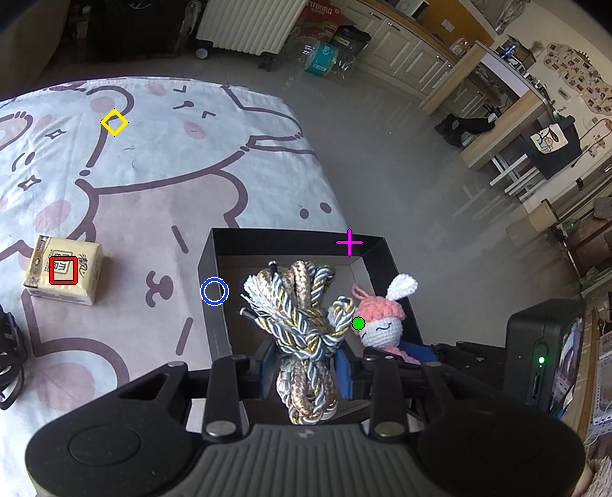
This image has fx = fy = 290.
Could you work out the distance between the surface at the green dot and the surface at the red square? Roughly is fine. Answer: ~287 mm
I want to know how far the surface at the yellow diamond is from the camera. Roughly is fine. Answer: ~301 mm
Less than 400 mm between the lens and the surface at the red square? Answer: Yes
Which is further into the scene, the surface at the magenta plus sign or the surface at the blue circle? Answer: The surface at the magenta plus sign
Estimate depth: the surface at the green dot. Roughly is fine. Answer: ~282 mm
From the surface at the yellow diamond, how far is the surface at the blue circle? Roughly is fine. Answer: ~332 mm
